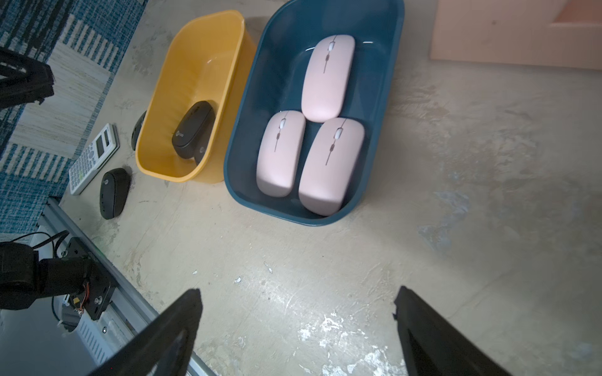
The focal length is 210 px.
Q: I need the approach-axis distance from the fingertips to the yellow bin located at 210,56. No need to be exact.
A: 39 cm from the fingertips.
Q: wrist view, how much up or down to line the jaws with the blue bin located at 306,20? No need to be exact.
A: That's 15 cm up, gripper frame.
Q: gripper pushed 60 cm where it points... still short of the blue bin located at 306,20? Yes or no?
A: no
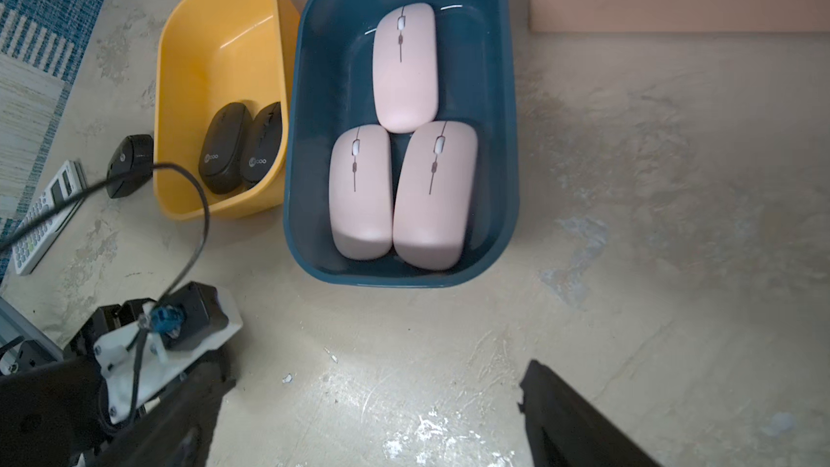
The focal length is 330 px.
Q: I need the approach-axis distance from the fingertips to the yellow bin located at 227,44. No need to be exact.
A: 39 cm from the fingertips.
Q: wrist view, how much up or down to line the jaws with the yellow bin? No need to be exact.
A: That's 7 cm up, gripper frame.
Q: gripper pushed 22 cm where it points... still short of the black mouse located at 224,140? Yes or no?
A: yes
